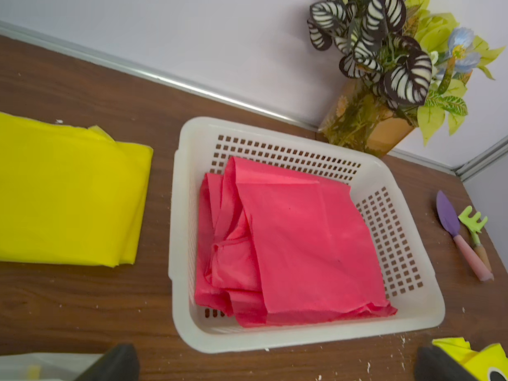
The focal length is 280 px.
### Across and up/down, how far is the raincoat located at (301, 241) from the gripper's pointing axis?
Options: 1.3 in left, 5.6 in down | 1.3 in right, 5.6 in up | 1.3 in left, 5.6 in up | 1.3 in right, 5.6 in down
1.3 in right, 5.6 in down

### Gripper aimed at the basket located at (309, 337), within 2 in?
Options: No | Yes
No

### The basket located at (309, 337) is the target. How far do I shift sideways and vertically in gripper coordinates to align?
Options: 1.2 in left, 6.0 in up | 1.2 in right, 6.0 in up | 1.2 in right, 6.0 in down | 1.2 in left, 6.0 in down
1.2 in right, 6.0 in down

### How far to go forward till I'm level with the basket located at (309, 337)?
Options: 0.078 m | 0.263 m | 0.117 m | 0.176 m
0.117 m

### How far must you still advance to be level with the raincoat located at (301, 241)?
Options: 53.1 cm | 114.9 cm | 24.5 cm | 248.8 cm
24.5 cm

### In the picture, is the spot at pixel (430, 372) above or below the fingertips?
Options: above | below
below

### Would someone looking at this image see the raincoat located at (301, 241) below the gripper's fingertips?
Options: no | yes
no

